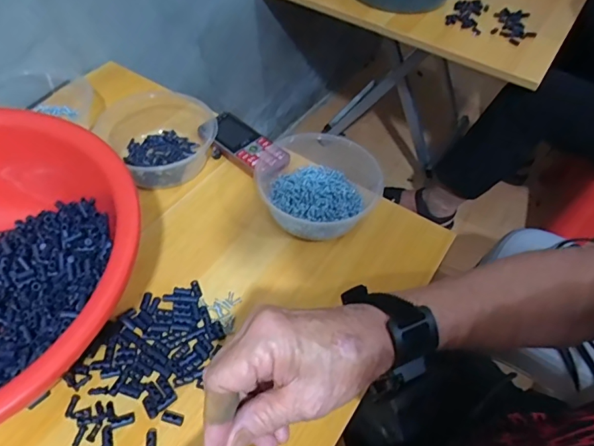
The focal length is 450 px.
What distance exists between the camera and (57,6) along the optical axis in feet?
2.069

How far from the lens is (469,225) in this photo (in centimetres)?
125.8

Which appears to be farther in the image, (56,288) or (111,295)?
(56,288)

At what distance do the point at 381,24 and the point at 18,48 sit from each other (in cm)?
61.4

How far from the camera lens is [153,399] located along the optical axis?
1.315 ft

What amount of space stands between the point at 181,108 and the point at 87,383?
1.280 ft

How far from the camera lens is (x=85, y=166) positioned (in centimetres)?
46.2

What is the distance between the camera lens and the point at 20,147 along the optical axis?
0.464 m

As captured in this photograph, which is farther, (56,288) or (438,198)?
(438,198)

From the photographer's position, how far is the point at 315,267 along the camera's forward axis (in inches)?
19.92

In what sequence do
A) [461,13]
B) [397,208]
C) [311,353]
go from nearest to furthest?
[311,353]
[397,208]
[461,13]

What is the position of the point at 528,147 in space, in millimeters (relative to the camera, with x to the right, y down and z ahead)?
(519, -169, 1022)

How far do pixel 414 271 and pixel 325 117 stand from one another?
1125mm

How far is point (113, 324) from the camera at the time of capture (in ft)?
1.438

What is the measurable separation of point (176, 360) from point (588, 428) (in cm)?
33.1

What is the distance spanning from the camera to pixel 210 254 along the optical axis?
0.506m

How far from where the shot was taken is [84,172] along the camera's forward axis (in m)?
0.466

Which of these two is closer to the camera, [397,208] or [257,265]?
[257,265]

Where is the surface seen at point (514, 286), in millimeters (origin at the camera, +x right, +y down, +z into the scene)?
(162, 47, 337)

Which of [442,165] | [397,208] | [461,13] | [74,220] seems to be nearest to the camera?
[74,220]

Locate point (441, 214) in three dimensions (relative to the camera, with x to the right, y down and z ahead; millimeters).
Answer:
(365, -23, 1150)

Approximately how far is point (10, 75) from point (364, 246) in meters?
0.522

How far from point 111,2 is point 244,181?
374 millimetres
